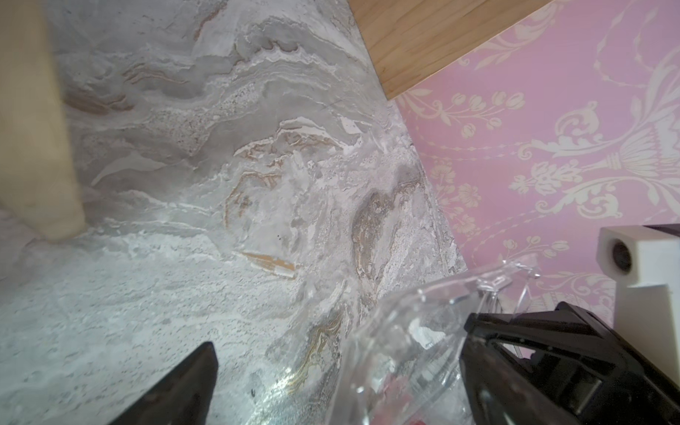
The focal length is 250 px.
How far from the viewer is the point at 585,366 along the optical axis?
0.15 metres

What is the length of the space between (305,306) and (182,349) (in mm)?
95

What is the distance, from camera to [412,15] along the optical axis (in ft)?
1.05

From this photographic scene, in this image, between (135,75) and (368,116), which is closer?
(135,75)

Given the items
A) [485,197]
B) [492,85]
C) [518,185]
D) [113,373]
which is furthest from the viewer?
[485,197]

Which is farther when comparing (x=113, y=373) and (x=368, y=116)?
(x=368, y=116)

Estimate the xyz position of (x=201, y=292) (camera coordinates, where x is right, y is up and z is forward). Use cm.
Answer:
(-9.4, -5.1, 16.9)

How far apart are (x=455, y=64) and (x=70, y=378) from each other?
1.716 feet

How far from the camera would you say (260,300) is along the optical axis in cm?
19.6

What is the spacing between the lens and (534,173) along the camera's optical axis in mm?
418

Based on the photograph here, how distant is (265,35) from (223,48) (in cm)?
5.4

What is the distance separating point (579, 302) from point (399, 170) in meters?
0.45

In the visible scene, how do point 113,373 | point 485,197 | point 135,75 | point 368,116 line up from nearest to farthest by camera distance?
1. point 113,373
2. point 135,75
3. point 368,116
4. point 485,197

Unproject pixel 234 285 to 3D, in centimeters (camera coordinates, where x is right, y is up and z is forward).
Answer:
(-7.9, -5.0, 18.4)

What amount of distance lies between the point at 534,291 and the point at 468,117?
1.227ft

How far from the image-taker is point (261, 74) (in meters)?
0.23

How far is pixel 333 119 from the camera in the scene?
11.54 inches

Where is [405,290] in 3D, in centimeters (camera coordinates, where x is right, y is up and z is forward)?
(8.8, -9.7, 33.3)

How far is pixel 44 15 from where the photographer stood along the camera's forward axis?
0.14 m

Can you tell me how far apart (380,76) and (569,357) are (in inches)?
14.40

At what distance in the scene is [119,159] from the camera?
15.1 centimetres

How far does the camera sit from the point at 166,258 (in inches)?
6.24

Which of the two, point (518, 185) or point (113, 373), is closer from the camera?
point (113, 373)
